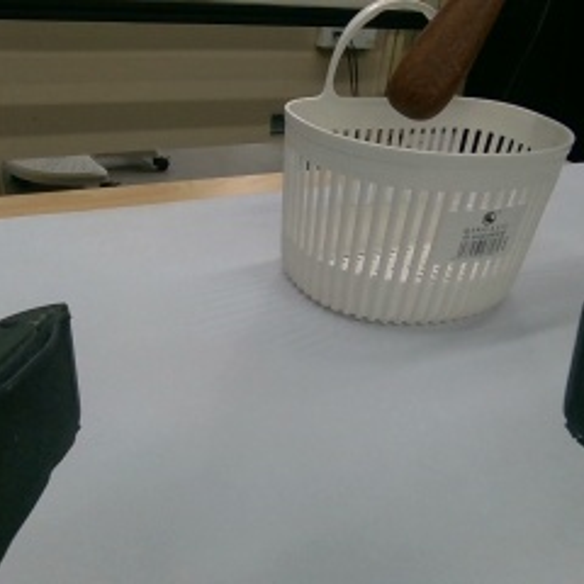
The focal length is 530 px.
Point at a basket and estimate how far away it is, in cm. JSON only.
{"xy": [419, 195], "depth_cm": 24.8}
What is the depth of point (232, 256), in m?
0.354
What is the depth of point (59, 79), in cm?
126.8
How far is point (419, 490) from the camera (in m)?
0.203
